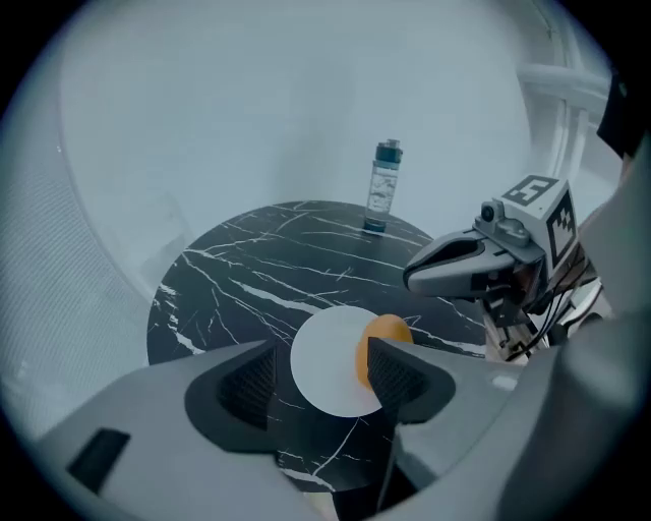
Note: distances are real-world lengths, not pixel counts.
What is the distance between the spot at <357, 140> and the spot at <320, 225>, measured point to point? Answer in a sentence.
As the crow flies, the spot at <357, 140> to the spot at <320, 225> is 47.7 cm.
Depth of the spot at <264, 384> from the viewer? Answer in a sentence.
Along the camera's viewing axis, the spot at <264, 384> is 6.7 cm out.
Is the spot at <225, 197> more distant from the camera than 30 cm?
Yes.
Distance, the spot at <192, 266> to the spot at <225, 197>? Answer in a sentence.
The real-world distance between the spot at <192, 266> and the spot at <225, 197> is approximately 50.5 cm.
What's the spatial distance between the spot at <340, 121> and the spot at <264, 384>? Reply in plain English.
Straight-line distance, the spot at <340, 121> to the spot at <264, 384>: 82.5 cm.
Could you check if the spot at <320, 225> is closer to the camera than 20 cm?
No.
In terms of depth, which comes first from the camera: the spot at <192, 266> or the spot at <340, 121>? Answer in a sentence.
Of the spot at <192, 266> and the spot at <340, 121>, the shallower in depth is the spot at <192, 266>.
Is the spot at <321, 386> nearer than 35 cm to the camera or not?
Yes.
